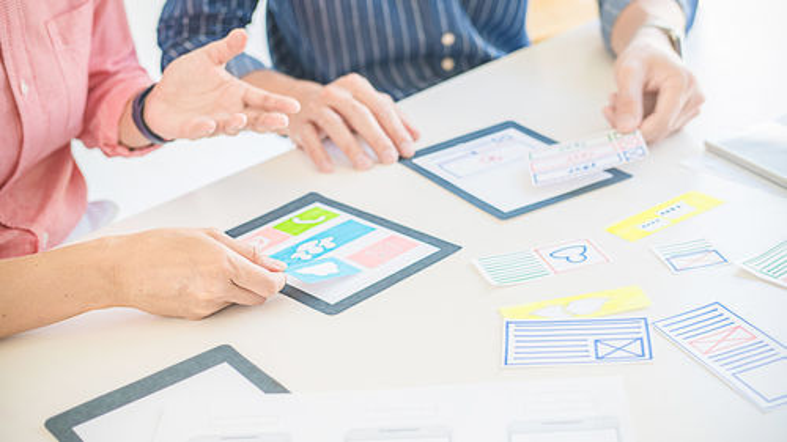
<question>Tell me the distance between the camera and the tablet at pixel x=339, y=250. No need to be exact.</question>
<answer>Approximately 1.3 meters.</answer>
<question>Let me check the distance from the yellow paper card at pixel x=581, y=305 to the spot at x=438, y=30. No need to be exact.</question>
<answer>Roughly 0.7 meters.</answer>
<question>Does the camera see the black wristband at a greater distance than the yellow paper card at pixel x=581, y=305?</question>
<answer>Yes</answer>
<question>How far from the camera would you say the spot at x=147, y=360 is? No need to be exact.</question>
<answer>About 1.2 meters from the camera.</answer>
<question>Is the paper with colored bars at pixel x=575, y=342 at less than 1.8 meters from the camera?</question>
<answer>Yes</answer>
